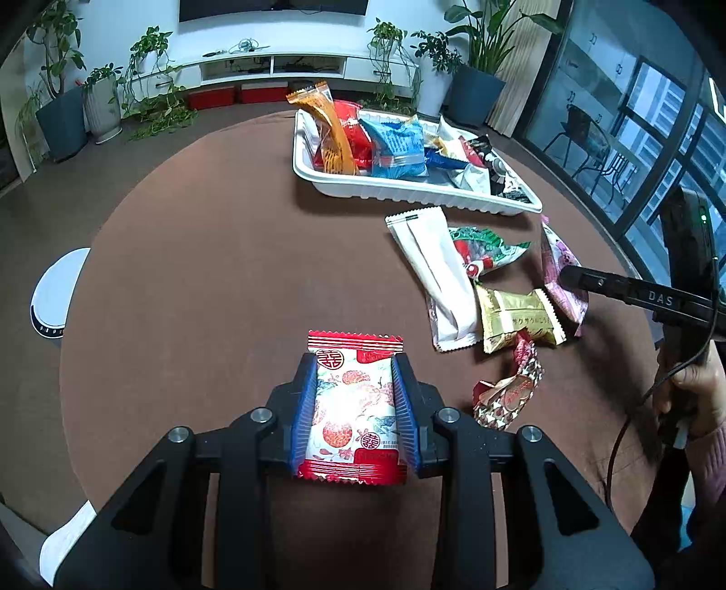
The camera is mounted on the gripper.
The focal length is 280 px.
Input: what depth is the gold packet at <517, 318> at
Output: 18.1 cm
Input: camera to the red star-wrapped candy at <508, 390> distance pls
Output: 15.2 cm
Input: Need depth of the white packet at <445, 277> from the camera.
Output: 20.8 cm
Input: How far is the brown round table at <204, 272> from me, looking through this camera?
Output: 19.4 cm
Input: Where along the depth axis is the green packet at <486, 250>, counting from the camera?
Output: 22.1 cm
